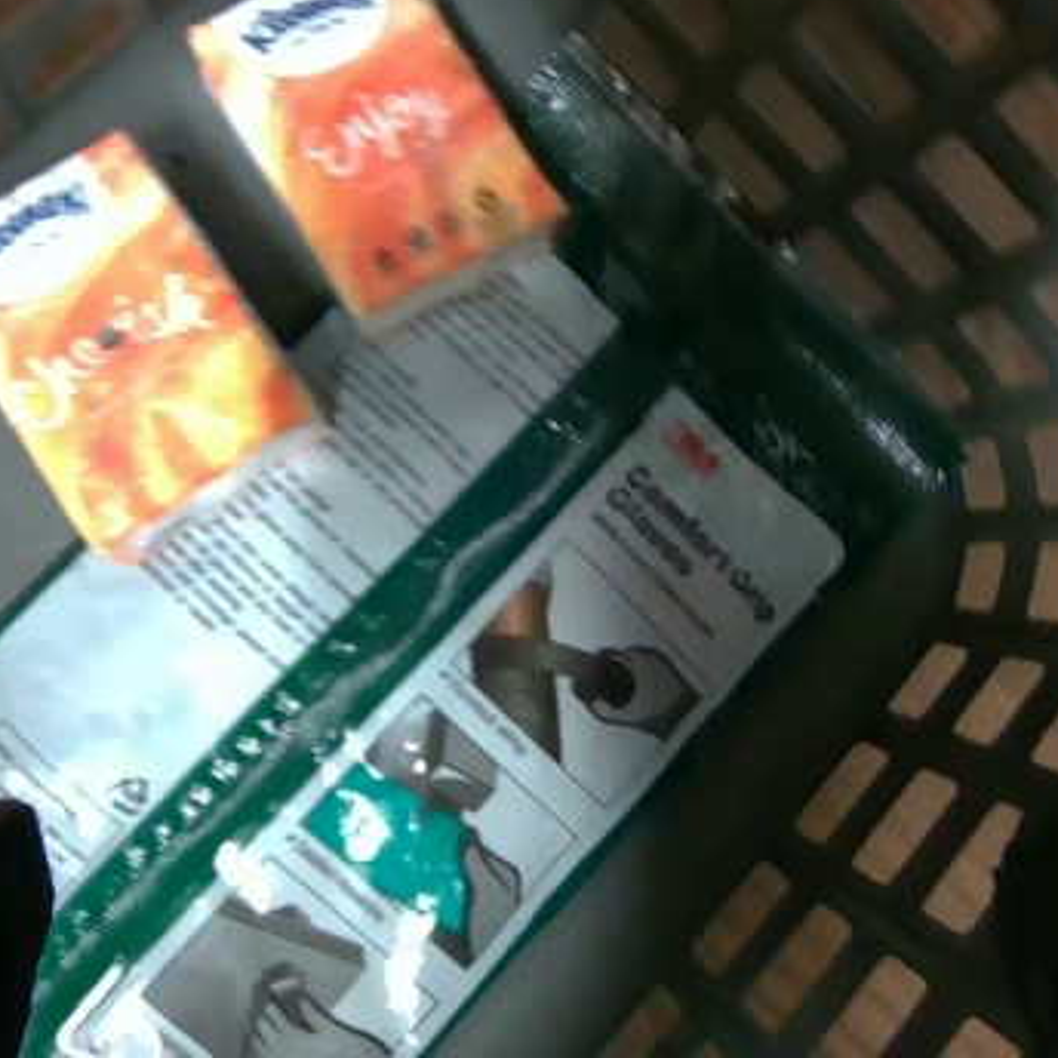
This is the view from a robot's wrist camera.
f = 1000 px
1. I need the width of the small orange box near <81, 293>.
Looks like 5.0 cm.
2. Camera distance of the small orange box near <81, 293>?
It's about 19.4 cm away.
